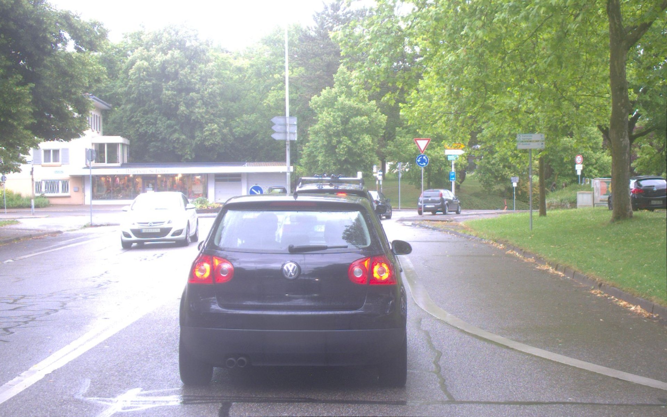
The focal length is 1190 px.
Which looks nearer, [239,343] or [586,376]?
[239,343]

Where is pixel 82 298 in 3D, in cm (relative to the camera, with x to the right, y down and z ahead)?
(-351, 133, 1681)

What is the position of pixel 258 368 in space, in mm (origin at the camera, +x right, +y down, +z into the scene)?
(-522, 1167, 8513)

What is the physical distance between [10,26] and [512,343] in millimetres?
33094

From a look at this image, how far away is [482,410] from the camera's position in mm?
8376

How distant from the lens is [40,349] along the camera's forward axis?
1148 centimetres

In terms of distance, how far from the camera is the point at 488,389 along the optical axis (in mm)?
9183

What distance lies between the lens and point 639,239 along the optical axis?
28310 millimetres

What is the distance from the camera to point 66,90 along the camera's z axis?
43.2 m

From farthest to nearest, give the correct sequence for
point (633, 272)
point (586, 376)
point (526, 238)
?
point (526, 238), point (633, 272), point (586, 376)

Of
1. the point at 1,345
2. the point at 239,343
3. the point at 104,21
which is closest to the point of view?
the point at 239,343

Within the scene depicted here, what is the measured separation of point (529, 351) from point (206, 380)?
421 cm

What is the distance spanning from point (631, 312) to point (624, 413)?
25.2 ft

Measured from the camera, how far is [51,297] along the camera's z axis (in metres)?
17.3

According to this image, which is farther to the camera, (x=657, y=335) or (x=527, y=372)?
(x=657, y=335)

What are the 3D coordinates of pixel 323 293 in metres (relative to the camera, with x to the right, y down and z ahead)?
(-0.06, 0.63, 8.41)

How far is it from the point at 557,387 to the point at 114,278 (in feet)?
40.2

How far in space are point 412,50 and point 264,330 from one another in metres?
22.8

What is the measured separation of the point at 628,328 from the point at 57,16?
3245cm

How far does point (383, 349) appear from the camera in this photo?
28.1ft

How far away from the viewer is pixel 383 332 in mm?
8481

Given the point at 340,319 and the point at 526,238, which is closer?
the point at 340,319

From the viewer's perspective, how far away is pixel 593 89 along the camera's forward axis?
4058 centimetres
